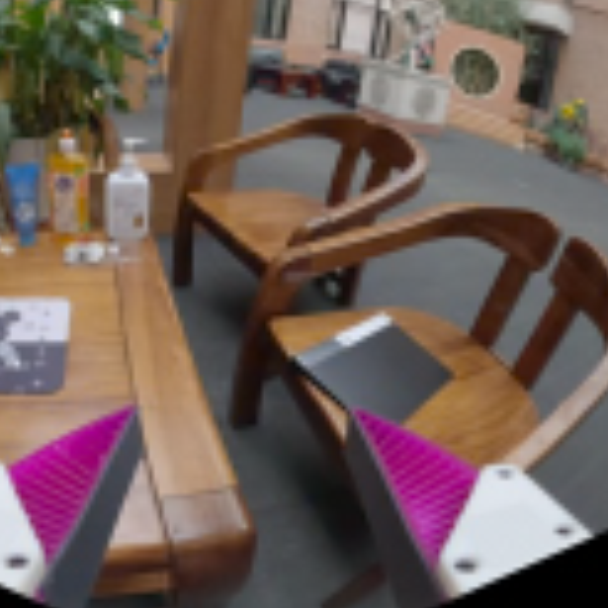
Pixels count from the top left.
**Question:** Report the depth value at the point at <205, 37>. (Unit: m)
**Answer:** The point at <205, 37> appears at a camera distance of 1.5 m.

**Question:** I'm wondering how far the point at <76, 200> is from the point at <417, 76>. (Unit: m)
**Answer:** The straight-line distance between the point at <417, 76> and the point at <76, 200> is 5.6 m.

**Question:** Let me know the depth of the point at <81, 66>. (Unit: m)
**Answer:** In camera coordinates, the point at <81, 66> has a depth of 0.8 m.

